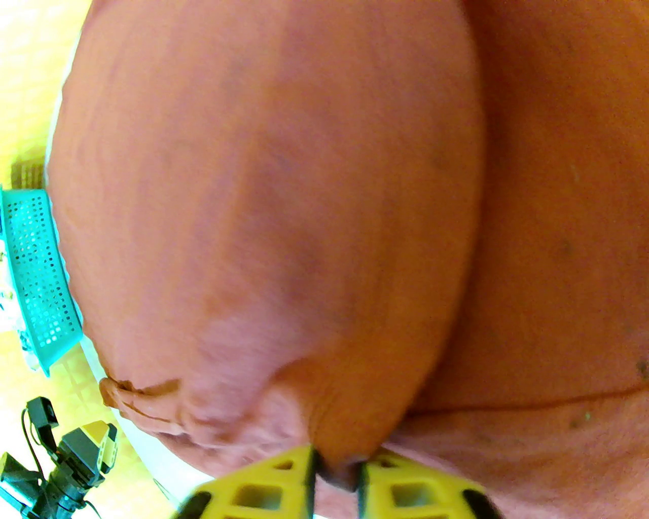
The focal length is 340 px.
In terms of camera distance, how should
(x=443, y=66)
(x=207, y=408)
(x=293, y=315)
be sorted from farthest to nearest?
(x=207, y=408) > (x=293, y=315) > (x=443, y=66)

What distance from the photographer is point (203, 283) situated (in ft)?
0.43

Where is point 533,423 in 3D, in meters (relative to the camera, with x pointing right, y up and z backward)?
(0.054, -0.038, -0.069)

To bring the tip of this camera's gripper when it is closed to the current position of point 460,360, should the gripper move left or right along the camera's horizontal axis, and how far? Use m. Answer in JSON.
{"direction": "right", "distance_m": 0.031}

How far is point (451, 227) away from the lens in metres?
0.07

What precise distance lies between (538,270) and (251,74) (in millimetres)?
94

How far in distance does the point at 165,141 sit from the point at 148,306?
103mm

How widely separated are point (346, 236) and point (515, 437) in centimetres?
7.2

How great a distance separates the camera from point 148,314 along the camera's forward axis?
18.7 centimetres

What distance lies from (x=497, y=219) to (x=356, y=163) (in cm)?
3.6

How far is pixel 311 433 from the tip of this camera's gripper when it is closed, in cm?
0.8

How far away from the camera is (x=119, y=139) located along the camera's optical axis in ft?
0.51

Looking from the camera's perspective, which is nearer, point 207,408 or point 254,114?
point 254,114

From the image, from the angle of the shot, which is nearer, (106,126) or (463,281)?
(463,281)

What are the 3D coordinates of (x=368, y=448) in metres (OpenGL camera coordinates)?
(0.011, -0.045, -0.080)

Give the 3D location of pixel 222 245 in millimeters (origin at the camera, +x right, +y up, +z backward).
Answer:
(-37, 11, -117)

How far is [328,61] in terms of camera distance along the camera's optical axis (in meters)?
0.07

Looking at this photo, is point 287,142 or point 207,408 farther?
point 207,408

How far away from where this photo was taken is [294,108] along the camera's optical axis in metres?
0.08

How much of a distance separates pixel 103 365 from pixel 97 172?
301 millimetres

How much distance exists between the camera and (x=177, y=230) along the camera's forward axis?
136 millimetres

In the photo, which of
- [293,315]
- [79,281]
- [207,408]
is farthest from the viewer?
[79,281]

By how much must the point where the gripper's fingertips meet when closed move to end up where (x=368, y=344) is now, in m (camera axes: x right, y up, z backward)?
(0.009, 0.031, -0.001)

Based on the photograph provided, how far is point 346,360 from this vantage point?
95 millimetres

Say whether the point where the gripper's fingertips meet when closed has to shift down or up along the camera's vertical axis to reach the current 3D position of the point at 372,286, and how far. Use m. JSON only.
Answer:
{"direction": "up", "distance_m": 0.046}

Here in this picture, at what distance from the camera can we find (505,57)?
1.98 inches

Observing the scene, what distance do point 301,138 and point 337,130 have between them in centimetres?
1.1
